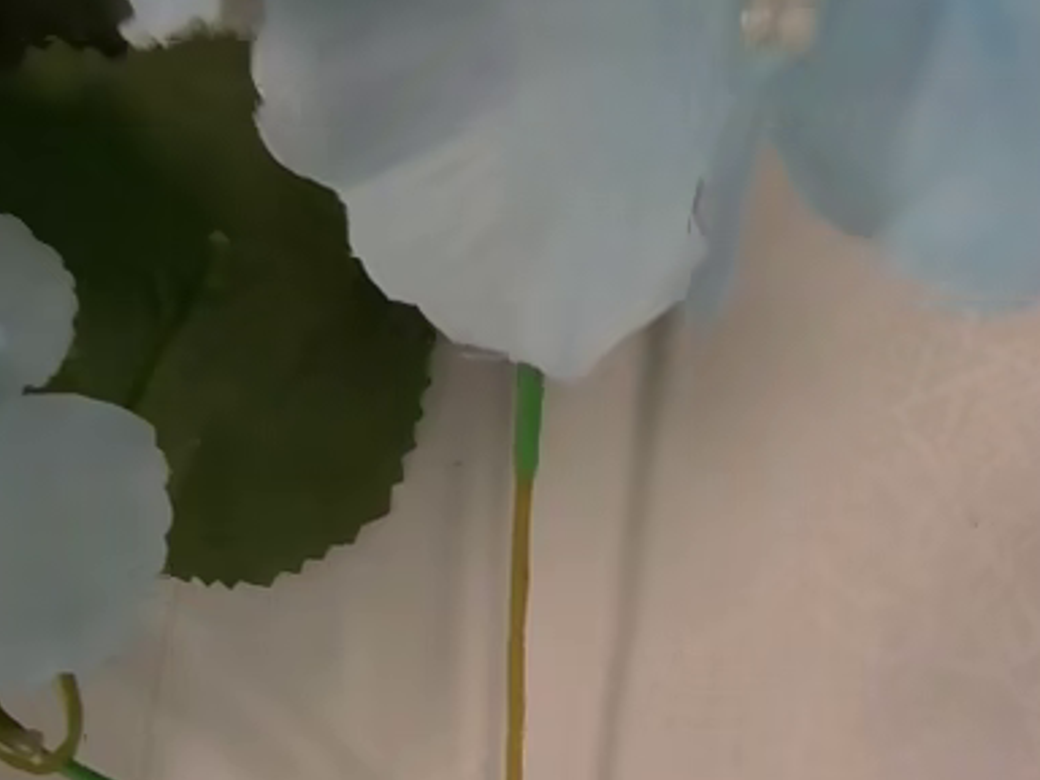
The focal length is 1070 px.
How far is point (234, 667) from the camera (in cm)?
20.6
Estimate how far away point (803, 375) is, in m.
0.169
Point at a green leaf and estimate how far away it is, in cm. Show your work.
Pixel: (280, 399)
Endpoints: (50, 49), (354, 537)
Span in pixels = √((354 − 50)² + (537 − 49)²) = 575 px
Physical span ≈ 8.8 cm
Distance = focal length × physical span / span in pixels = 1070 × 8.8 / 575 = 16.4 cm
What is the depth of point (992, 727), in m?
0.186
